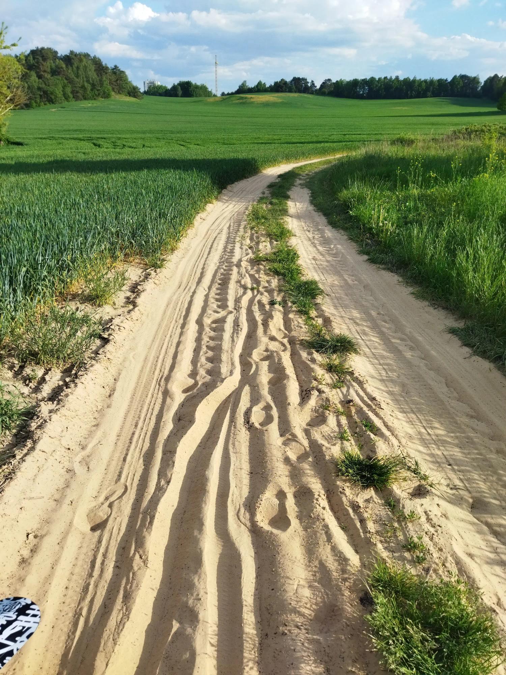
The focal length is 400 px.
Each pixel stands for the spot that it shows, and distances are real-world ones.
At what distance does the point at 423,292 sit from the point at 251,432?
4009 millimetres

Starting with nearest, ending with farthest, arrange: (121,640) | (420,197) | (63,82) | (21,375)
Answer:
(121,640)
(21,375)
(420,197)
(63,82)

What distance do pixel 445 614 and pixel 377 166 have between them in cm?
1534

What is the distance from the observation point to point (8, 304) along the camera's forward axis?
411 cm

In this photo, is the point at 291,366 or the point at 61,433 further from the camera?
the point at 291,366

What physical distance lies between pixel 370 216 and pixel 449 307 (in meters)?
4.50

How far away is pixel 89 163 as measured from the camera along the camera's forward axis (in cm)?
2102

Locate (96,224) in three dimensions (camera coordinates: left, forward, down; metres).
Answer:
(2.68, 6.89, -1.93)

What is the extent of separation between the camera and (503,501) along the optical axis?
271 centimetres

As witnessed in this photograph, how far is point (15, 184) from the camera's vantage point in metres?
13.3

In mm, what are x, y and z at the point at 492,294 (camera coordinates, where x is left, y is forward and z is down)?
(-2964, 5000, -533)

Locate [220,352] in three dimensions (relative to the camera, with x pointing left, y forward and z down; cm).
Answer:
(37, 457, 17)

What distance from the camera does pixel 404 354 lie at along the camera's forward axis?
14.8ft

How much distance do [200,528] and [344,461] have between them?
113cm

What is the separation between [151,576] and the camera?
2229 millimetres

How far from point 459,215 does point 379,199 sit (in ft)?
8.53

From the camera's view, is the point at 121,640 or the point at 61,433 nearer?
the point at 121,640

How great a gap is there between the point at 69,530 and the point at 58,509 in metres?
0.21

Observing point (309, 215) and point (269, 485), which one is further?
point (309, 215)

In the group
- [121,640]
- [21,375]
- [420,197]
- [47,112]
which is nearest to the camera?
[121,640]

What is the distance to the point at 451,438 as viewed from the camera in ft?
10.6

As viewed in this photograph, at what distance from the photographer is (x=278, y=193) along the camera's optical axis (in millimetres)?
15078

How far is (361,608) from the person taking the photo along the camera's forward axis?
6.61ft
